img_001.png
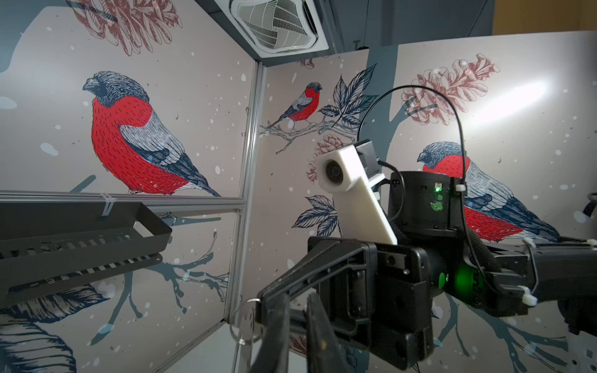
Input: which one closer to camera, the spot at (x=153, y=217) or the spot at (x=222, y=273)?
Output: The spot at (x=153, y=217).
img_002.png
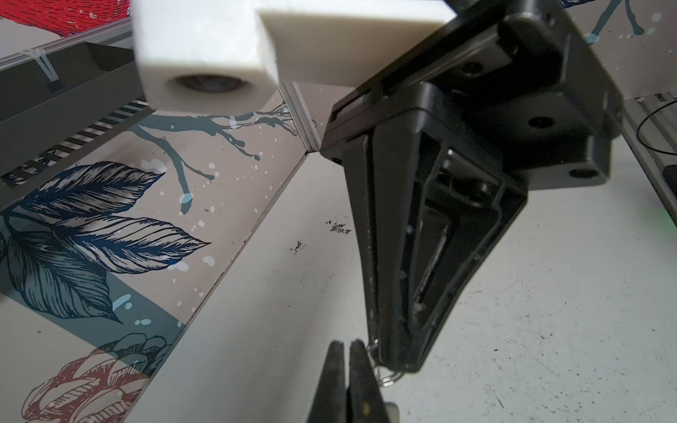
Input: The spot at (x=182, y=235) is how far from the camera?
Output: Around 55.9 cm.
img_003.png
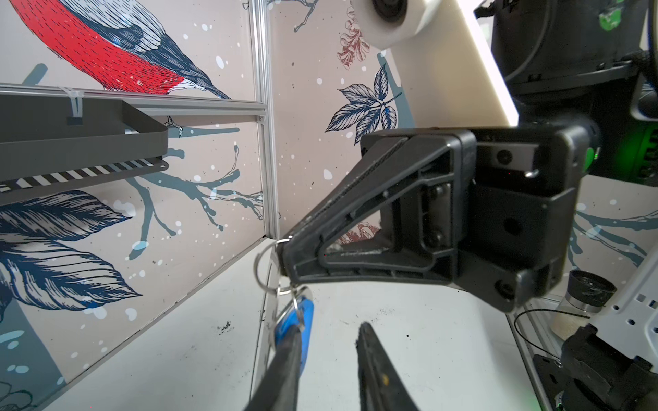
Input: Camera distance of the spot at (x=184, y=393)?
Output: Around 37.2 cm.
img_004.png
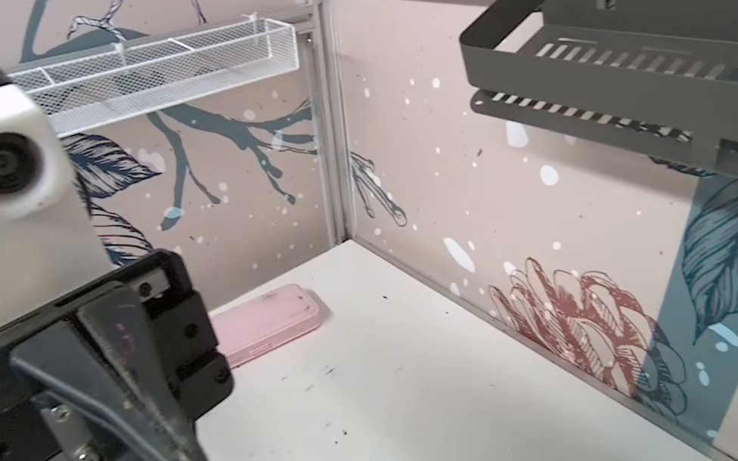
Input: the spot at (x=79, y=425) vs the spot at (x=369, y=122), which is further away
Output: The spot at (x=369, y=122).
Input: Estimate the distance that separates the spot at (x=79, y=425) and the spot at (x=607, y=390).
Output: Around 59.7 cm.
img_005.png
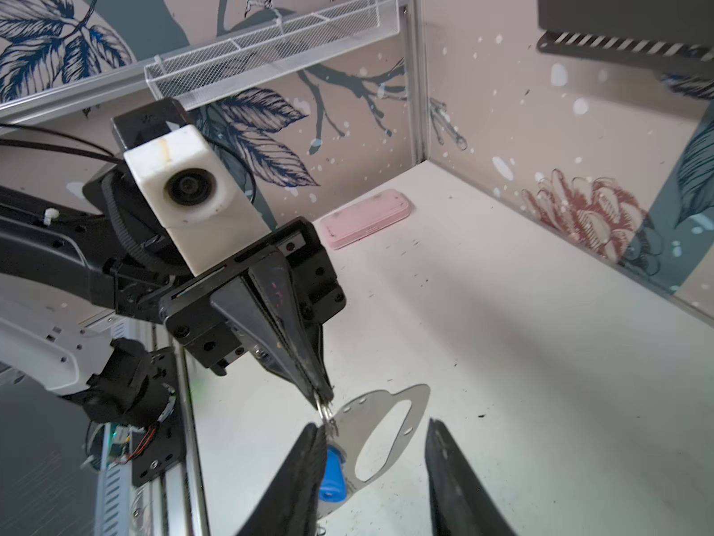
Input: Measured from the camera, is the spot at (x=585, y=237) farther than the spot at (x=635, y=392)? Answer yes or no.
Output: Yes.
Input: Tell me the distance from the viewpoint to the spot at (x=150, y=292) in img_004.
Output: Around 21.4 cm.
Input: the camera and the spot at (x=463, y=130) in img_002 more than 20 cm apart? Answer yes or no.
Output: No.
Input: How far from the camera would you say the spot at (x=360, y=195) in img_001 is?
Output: Around 17.2 cm.
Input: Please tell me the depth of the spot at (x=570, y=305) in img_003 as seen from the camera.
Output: Around 46.6 cm.
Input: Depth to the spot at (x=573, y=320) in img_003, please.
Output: Around 45.8 cm.
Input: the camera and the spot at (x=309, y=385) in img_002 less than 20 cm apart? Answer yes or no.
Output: No.
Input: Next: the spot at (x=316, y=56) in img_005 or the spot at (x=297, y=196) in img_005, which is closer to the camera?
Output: The spot at (x=316, y=56) in img_005.
